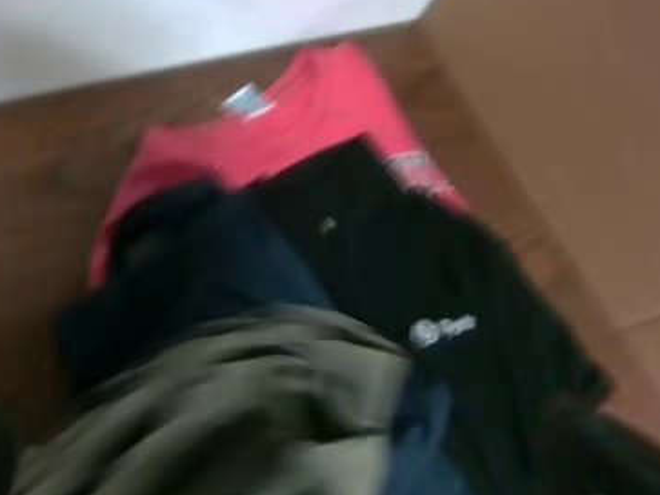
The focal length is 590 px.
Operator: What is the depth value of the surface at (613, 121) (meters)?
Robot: 0.565 meters
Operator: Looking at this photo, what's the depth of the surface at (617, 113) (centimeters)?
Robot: 56.0 centimeters
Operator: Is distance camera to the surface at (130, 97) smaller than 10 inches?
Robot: no
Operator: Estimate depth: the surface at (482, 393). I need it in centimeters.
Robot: 52.1 centimeters
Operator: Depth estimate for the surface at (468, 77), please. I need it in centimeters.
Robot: 68.0 centimeters
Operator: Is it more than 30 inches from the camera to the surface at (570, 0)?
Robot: no
